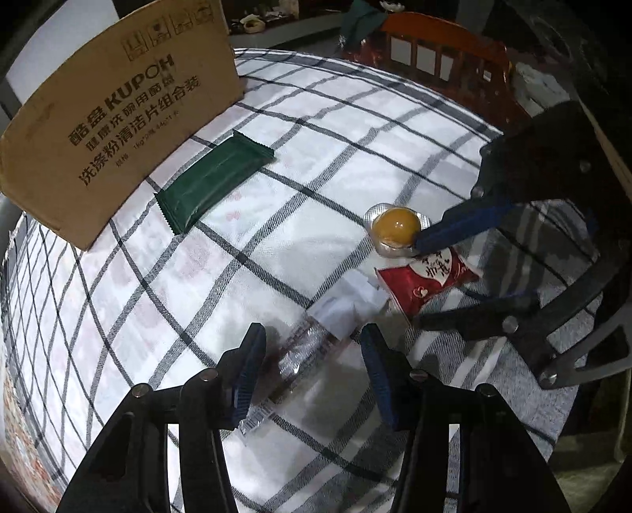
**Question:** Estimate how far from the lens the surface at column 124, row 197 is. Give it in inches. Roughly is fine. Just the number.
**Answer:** 7

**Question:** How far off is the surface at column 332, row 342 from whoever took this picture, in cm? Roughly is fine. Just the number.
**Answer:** 12

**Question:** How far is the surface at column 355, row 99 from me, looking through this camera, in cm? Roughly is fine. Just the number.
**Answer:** 20

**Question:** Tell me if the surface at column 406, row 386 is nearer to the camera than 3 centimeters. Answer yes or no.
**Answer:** no

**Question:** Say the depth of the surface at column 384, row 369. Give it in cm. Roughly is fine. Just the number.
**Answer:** 8

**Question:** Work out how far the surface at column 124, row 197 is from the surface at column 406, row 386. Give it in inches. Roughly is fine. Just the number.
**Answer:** 10

